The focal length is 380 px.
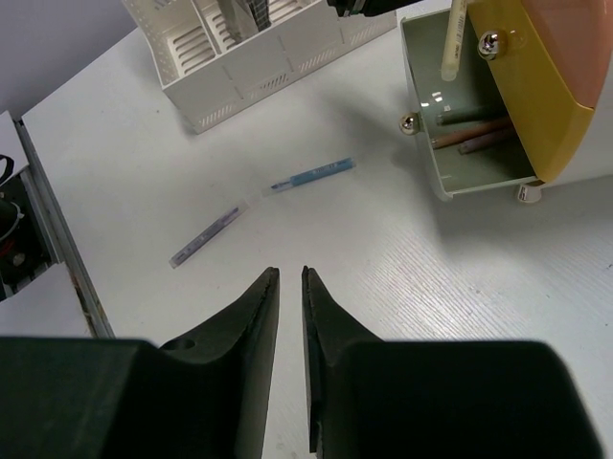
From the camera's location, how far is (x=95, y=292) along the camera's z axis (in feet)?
1.57

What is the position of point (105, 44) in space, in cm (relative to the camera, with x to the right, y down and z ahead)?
(-40.6, -38.6, 74.9)

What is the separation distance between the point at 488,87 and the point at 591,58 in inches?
8.68

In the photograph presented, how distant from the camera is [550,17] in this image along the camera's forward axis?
222mm

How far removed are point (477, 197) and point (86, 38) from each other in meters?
0.78

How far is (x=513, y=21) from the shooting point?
0.876 feet

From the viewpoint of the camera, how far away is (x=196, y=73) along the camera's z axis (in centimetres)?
47.2

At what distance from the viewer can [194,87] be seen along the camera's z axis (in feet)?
1.59

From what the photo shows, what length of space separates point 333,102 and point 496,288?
0.31 metres

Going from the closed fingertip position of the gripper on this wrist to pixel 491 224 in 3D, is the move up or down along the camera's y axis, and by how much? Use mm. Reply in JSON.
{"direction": "up", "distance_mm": 27}

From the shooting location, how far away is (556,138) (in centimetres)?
24.6

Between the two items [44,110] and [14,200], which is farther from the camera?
[44,110]

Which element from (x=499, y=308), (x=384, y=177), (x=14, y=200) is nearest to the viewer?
(x=499, y=308)

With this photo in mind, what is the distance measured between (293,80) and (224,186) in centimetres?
18.7

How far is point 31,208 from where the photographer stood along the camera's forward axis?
22.51 inches

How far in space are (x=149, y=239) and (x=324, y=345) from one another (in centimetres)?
46.3

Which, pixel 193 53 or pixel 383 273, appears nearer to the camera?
pixel 383 273

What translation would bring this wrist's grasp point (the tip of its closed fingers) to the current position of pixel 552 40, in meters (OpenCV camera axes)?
(0.155, -0.135, 0.075)

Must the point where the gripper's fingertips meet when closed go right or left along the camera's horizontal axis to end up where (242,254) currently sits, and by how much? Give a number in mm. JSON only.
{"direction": "left", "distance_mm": 69}

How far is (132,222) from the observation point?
0.51 meters

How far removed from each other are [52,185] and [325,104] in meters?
0.45

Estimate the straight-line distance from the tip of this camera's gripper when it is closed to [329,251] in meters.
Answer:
0.26

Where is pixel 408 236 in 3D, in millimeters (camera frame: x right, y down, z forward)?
(106, 2, 393)

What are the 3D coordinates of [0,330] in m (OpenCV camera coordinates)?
(-0.403, 0.125, 0.487)

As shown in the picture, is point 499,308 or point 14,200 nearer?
point 499,308

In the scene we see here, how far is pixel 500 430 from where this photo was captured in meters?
0.03

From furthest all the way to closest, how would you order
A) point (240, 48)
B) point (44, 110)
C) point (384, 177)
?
point (44, 110)
point (240, 48)
point (384, 177)
